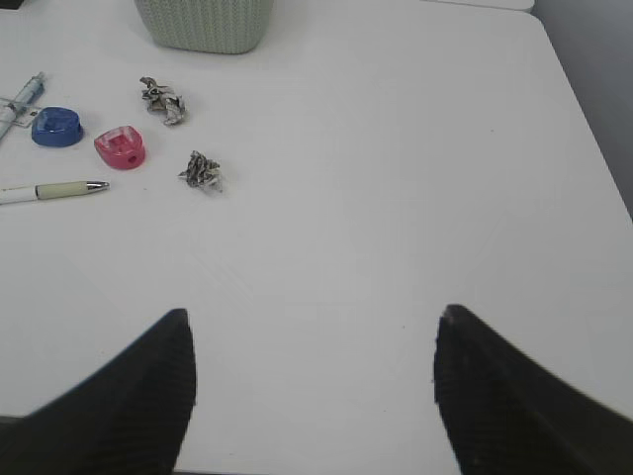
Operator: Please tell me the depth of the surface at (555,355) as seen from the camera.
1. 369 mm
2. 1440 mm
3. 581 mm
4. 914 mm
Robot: 1.
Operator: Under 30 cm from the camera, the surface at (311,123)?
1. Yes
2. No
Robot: 2.
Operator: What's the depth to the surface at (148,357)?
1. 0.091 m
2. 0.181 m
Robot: 1.
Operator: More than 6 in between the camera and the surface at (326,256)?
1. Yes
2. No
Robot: 1.
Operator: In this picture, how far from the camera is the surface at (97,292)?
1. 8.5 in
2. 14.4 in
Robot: 2.
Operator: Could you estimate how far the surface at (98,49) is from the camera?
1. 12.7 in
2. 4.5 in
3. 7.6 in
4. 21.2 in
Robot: 4.
